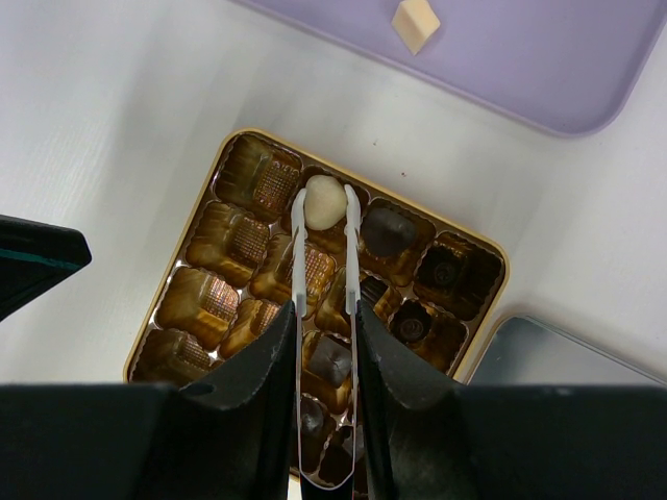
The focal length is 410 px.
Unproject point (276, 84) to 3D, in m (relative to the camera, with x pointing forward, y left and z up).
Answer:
(0.283, 0.038, 0.116)

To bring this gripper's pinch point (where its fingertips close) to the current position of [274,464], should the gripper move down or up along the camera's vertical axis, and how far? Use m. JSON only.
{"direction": "down", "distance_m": 0.023}

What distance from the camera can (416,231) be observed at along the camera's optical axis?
0.238 meters

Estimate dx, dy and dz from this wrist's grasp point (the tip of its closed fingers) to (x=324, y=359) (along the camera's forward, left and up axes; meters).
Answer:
(0.108, 0.003, -0.048)

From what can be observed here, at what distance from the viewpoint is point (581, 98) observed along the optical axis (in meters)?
0.271

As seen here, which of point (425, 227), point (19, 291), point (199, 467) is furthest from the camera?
point (425, 227)

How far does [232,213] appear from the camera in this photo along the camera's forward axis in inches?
9.69

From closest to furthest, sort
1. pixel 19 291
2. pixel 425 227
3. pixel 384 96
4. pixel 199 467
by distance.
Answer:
pixel 199 467, pixel 19 291, pixel 425 227, pixel 384 96

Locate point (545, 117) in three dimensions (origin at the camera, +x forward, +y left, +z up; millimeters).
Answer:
(274, -145, 91)

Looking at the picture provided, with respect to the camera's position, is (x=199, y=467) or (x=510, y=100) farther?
(x=510, y=100)

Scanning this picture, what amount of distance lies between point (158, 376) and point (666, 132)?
0.372 metres

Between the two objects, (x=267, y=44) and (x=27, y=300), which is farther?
(x=267, y=44)

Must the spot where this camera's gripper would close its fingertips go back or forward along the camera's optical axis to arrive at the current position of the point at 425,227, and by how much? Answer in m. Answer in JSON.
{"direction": "forward", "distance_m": 0.086}

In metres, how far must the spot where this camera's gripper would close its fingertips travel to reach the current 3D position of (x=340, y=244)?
0.110

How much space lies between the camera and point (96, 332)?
307 millimetres

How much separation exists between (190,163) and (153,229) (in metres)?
0.056

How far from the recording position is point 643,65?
265 millimetres

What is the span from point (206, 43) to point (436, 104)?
0.542ft

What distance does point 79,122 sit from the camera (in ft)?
0.958

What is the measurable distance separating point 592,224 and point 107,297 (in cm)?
35.4

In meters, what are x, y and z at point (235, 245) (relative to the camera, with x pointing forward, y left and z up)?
(0.249, 0.059, 0.003)

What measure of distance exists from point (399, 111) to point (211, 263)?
162 mm

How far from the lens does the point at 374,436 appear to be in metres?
0.090

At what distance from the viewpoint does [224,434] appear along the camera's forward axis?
48 millimetres

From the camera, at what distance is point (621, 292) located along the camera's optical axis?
28.4 cm

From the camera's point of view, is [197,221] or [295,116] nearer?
[197,221]

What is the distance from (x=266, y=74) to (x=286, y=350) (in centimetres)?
23.5
